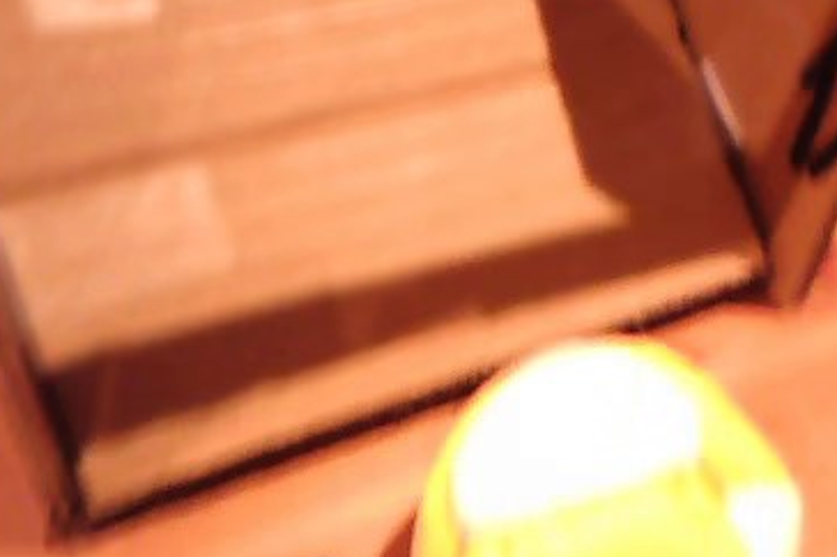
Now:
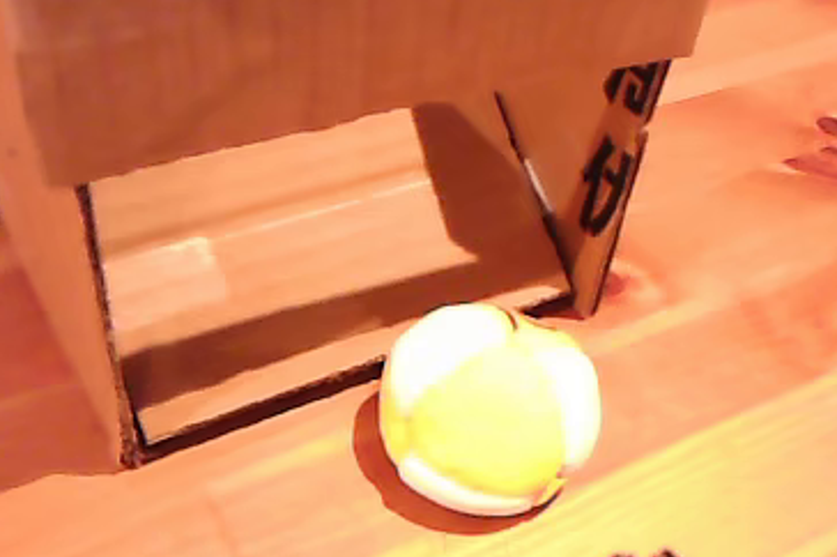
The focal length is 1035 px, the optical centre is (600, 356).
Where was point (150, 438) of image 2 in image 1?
[96, 505]
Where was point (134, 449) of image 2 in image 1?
[68, 525]
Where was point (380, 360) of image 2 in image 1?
[474, 370]
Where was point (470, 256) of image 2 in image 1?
[616, 211]
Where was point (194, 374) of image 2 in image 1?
[175, 393]
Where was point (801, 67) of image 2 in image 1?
out of view
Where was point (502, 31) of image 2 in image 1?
out of view
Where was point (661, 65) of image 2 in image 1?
out of view
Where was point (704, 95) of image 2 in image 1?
out of view
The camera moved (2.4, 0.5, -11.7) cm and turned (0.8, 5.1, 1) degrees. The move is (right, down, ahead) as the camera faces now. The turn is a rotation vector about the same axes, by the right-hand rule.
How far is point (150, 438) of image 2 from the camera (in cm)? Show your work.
Match in image 1: (96, 505)
Lens distortion: small
With the camera's turn undone = (96, 505) rotated by (-0.8, -5.1, -1) degrees = (-22, 538)
Shift in x = -22 - 150 = -172 px
Pixels from centre = -22 - 600 = -622 px
Depth = (focal length * move right - pixels from centre * move ahead) / shift = (1035 * 2.4 - (-622) * (-11.7)) / (-172) = (2484 - 7277.4) / (-172) = -4793.4 / (-172) = 27.9 cm
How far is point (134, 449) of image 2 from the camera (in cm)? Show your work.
Match in image 1: (68, 525)
Lens distortion: small
With the camera's turn undone = (68, 525) rotated by (-0.8, -5.1, -1) degrees = (-53, 560)
Shift in x = -53 - 134 = -187 px
Pixels from centre = -53 - 600 = -653 px
Depth = (focal length * move right - pixels from centre * move ahead) / shift = (1035 * 2.4 - (-653) * (-11.7)) / (-187) = (2484 - 7640.1) / (-187) = -5156.1 / (-187) = 27.6 cm
